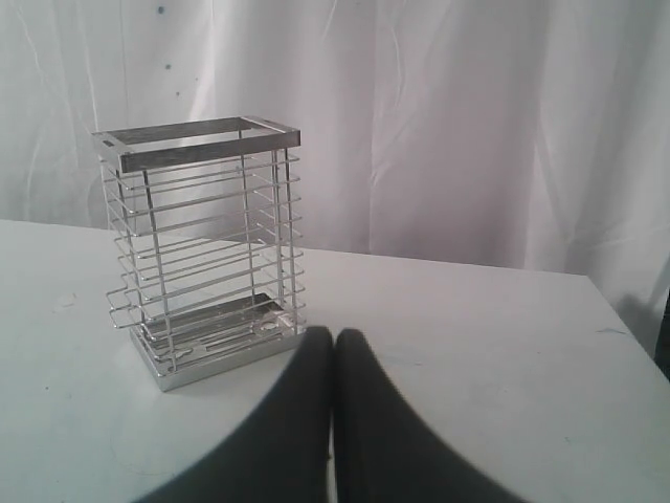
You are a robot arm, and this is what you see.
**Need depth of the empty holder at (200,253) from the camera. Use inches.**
28.3 in

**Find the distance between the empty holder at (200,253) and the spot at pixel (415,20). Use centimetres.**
41.6 cm

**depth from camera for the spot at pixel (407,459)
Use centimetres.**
6.6 cm

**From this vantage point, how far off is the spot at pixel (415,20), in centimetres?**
64.2 cm

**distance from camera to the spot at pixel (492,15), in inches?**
24.5 in

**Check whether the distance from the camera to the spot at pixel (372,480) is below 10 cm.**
yes

